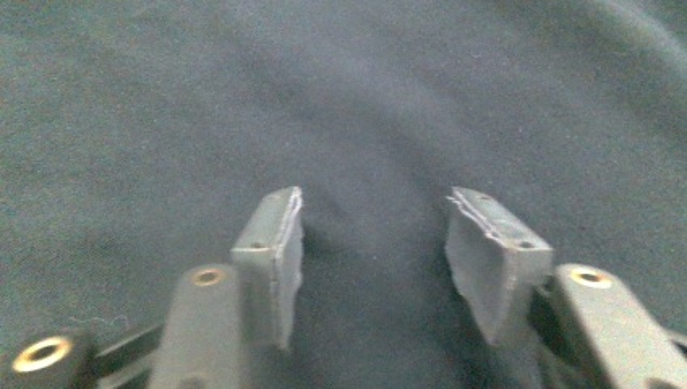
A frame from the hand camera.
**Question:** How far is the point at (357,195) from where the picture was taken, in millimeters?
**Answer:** 138 mm

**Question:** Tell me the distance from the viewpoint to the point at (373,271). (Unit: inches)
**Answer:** 4.9 in

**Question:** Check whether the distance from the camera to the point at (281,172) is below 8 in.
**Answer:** Yes

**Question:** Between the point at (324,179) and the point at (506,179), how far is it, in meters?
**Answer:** 0.076 m

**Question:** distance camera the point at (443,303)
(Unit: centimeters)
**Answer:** 11.9 cm

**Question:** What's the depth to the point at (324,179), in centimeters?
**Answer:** 14.2 cm

